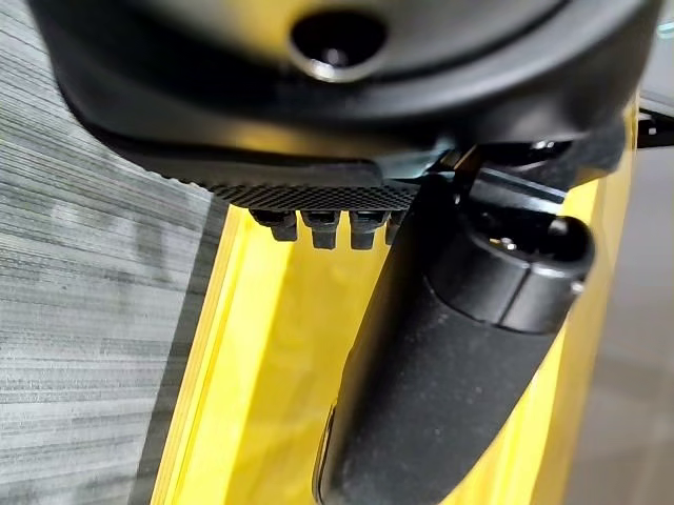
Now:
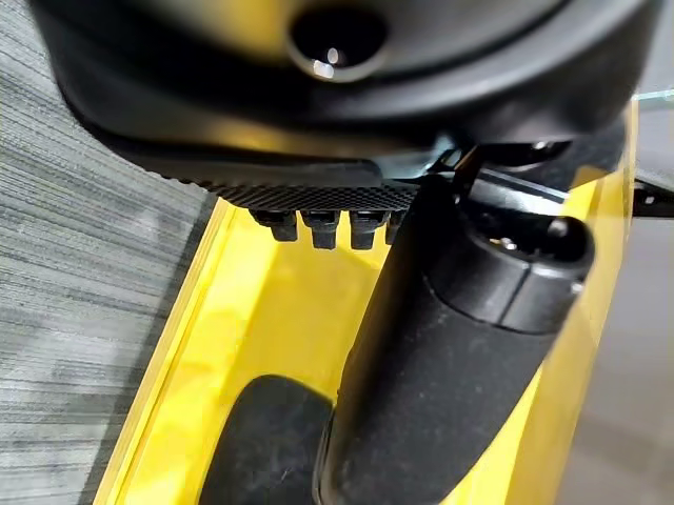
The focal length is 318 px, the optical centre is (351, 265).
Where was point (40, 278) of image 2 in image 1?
[81, 258]
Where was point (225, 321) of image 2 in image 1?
[262, 284]
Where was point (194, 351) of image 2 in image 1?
[237, 314]
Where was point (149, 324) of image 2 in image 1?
[185, 298]
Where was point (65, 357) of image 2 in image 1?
[113, 333]
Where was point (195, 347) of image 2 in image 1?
[238, 310]
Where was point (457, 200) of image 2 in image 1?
on the gripper
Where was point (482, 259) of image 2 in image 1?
on the gripper
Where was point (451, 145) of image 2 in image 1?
on the gripper
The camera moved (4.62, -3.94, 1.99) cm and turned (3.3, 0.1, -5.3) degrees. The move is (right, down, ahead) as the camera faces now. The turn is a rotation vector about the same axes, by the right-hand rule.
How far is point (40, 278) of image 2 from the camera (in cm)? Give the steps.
Same point in image 1: (81, 258)
Lens distortion: small
Without the rotation = (81, 258) rotated by (-3.3, -0.1, 5.3) degrees = (82, 251)
Disparity in x = 82 - 40 = 42 px
Pixels from centre = 82 - 351 = -269 px
Depth = (focal length * move right - pixels from centre * move ahead) / disparity = (318 * 4.62 - (-269) * 1.99) / 42 = (1469.16 - (-535.31)) / 42 = 2004.47 / 42 = 47.7 cm
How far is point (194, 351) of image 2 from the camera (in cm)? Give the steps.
Same point in image 1: (237, 314)
Lens distortion: small
Without the rotation = (237, 314) rotated by (-3.3, -0.1, 5.3) degrees = (230, 322)
Disparity in x = 230 - 194 = 36 px
Pixels from centre = 230 - 351 = -121 px
Depth = (focal length * move right - pixels from centre * move ahead) / disparity = (318 * 4.62 - (-121) * 1.99) / 36 = (1469.16 - (-240.79)) / 36 = 1709.95 / 36 = 47.5 cm
